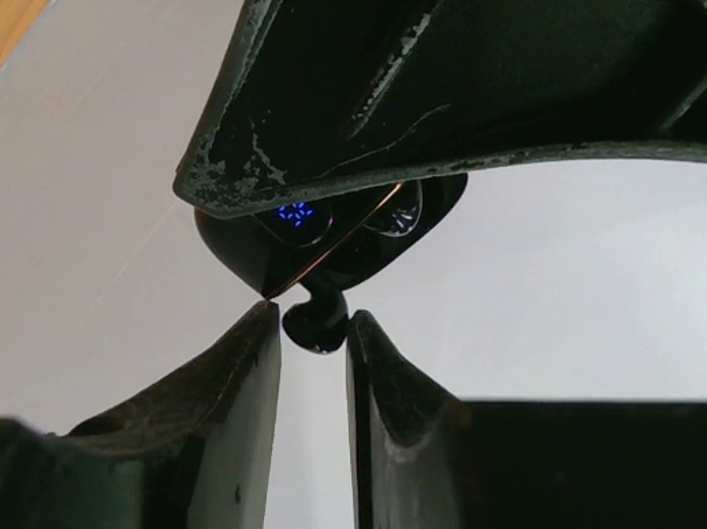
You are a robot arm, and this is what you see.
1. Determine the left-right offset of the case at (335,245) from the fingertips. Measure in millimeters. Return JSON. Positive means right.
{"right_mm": 6}
